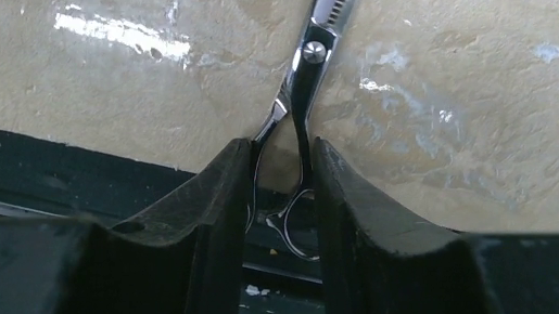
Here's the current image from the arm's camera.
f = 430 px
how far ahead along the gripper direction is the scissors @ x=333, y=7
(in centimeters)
2.9 centimeters

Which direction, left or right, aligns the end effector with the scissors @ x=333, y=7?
Right

